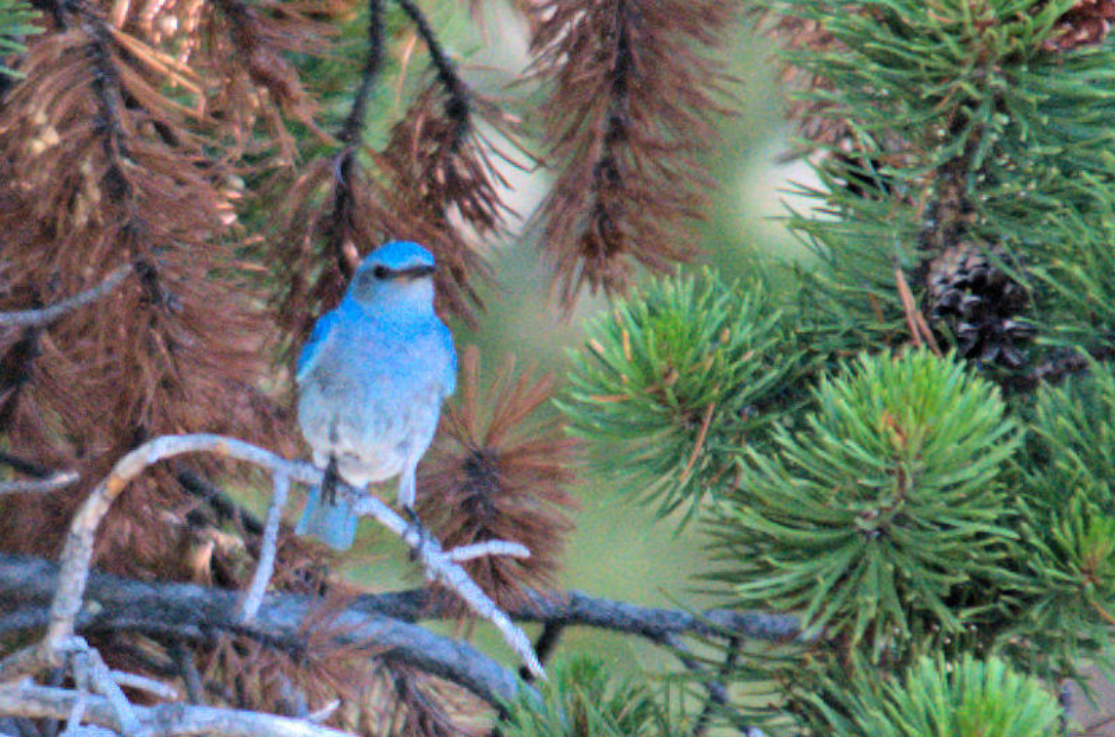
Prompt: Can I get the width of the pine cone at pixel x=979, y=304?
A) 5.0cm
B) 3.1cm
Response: B)

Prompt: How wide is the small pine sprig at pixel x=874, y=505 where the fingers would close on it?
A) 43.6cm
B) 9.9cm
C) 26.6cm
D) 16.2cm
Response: B)

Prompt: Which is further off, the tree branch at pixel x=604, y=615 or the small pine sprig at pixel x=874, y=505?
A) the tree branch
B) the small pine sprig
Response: A)

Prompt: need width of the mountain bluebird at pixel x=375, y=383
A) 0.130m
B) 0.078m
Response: B)

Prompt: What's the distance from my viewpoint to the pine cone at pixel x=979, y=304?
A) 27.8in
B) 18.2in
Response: A)

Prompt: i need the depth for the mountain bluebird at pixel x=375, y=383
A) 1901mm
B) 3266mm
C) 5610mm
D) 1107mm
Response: D)

